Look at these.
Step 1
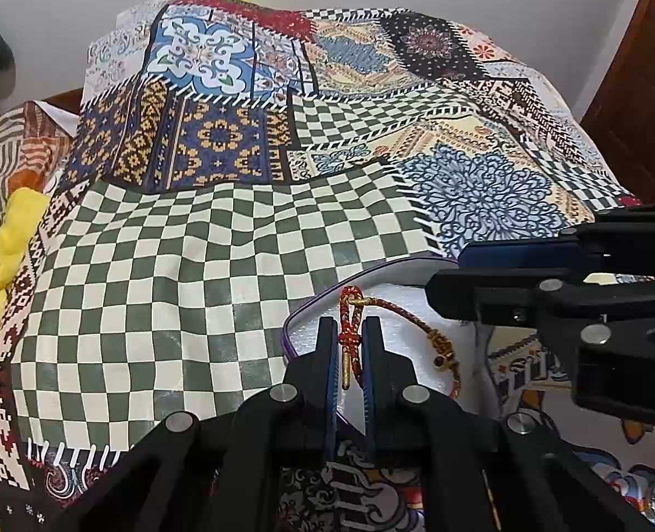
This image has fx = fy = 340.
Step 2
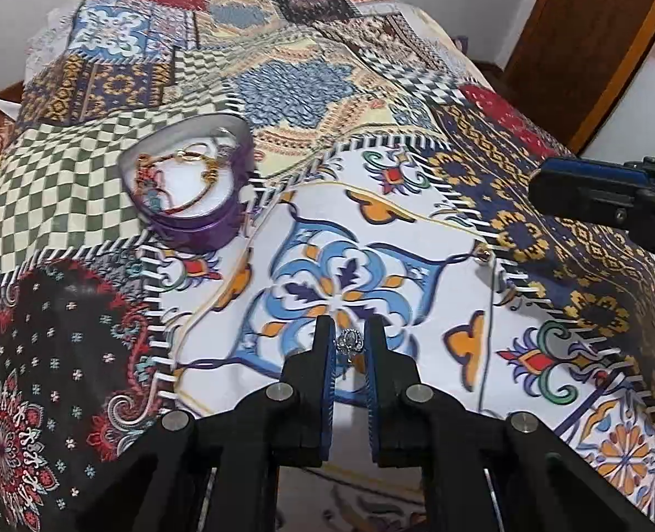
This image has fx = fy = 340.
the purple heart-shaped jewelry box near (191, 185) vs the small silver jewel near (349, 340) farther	purple heart-shaped jewelry box
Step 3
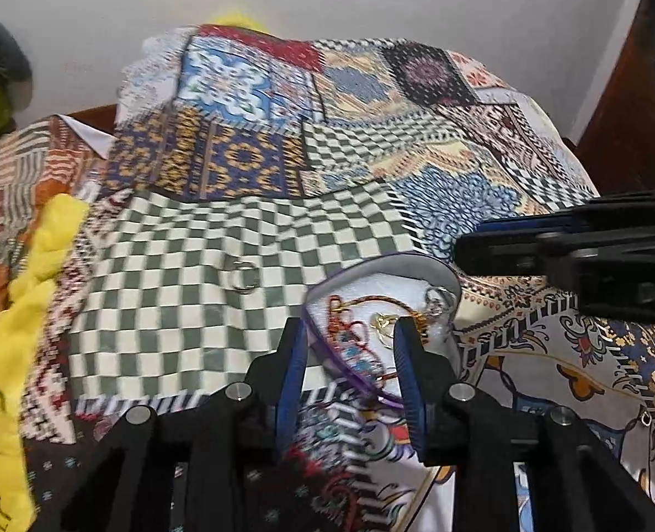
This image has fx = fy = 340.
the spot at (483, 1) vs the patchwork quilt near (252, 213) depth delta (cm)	72
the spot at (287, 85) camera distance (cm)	45
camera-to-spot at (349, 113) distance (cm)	48
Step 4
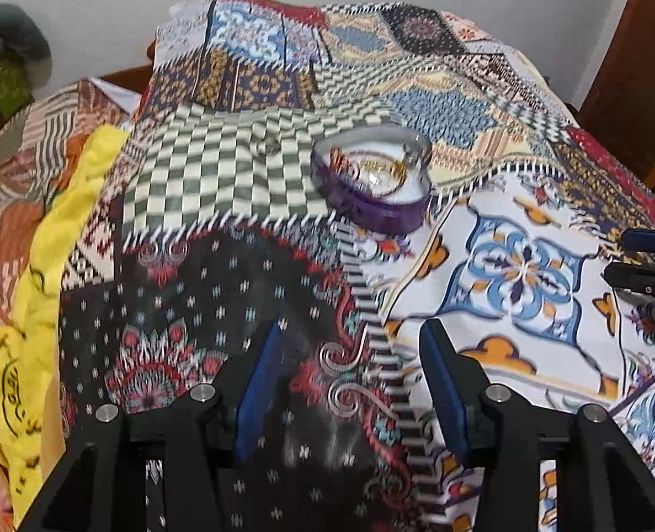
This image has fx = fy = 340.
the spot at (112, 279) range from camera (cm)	23
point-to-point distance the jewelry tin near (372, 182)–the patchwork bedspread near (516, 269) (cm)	12
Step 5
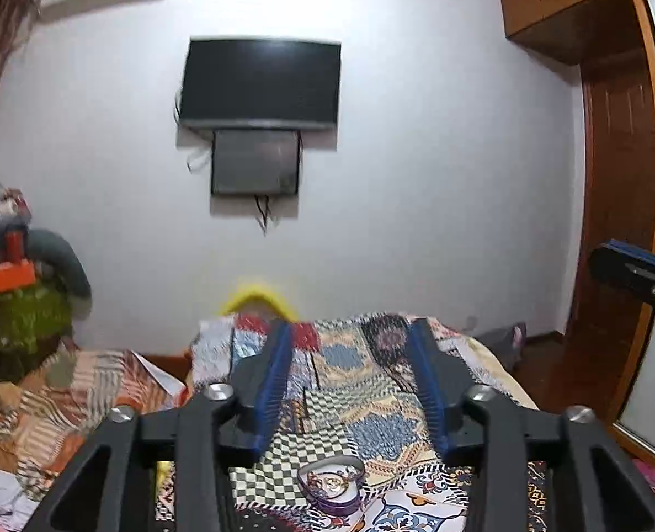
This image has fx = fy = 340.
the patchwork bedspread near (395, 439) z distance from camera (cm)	53
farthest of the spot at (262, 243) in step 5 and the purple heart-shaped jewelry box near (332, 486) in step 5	spot at (262, 243) in step 5
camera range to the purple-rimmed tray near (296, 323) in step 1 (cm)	14
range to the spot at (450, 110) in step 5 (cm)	158
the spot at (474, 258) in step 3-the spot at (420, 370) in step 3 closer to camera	spot at (420, 370) in step 3
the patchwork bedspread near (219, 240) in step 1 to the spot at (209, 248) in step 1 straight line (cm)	1
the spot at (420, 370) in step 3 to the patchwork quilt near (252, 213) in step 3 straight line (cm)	22
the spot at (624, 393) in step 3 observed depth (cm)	15
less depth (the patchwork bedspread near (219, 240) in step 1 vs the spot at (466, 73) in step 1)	patchwork bedspread near (219, 240) in step 1
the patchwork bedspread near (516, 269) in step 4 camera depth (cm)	18
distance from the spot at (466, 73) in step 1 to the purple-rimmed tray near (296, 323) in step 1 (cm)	54
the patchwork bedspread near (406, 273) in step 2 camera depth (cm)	16
